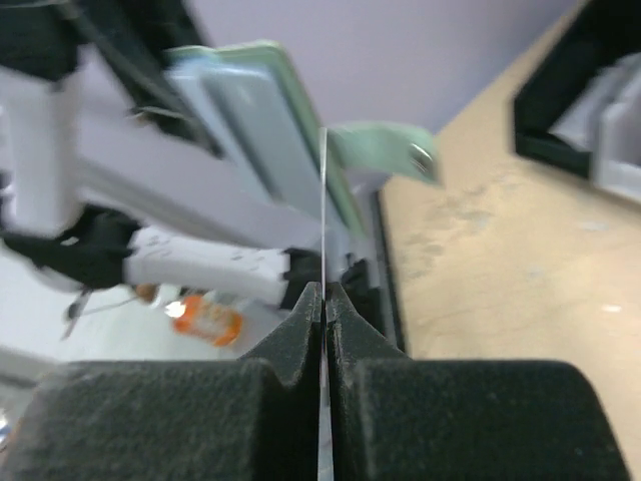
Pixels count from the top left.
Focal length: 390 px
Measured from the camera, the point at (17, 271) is 252cm away.
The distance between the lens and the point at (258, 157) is 21cm.
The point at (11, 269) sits 251cm from the camera.
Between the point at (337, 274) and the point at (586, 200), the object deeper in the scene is the point at (337, 274).
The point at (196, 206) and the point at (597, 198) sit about 71cm from each other.
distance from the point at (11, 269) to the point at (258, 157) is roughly 306cm
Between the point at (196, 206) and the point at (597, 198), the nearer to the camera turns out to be the point at (597, 198).
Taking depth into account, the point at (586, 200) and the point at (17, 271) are 312cm apart.
